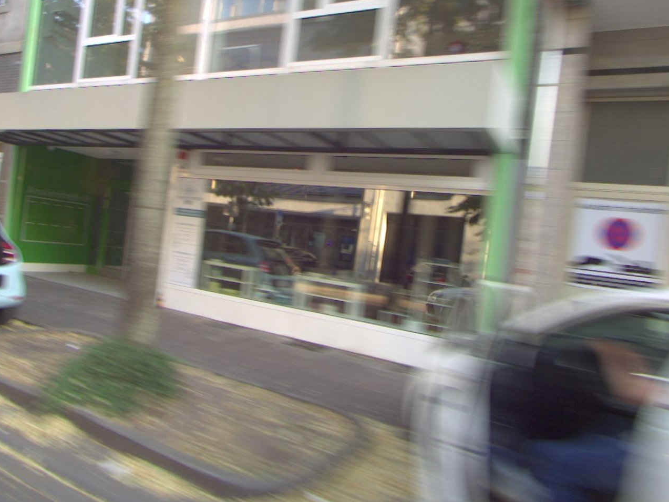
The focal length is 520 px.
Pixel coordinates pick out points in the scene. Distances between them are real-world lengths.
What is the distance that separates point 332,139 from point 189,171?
107 inches

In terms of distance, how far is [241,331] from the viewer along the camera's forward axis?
294 inches

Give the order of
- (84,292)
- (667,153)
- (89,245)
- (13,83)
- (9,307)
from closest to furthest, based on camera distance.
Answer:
(9,307), (667,153), (84,292), (13,83), (89,245)

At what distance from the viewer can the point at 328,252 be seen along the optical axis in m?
13.0

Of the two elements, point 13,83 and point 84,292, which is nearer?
point 84,292

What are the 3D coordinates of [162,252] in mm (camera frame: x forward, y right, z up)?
(4253, -1448, -11)

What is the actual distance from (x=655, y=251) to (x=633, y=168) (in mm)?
978

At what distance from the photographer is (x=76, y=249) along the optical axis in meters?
11.6

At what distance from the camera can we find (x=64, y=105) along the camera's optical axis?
7.56m

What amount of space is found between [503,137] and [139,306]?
3806mm

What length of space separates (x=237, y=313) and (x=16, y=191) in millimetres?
6106

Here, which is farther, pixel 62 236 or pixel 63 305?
pixel 62 236

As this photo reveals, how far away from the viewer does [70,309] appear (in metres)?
7.41

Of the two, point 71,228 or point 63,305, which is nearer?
point 63,305

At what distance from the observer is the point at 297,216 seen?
15082 millimetres

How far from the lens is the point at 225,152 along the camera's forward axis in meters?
7.93

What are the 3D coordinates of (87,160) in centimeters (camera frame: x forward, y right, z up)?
(1156, -573, 202)

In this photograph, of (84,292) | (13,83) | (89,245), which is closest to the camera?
(84,292)

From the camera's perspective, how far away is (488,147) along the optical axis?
609 cm

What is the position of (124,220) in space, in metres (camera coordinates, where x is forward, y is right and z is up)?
(12.83, -5.37, 0.74)

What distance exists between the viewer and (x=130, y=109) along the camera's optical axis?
6.93 metres

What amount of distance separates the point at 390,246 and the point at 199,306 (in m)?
18.0

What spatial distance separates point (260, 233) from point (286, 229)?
170cm
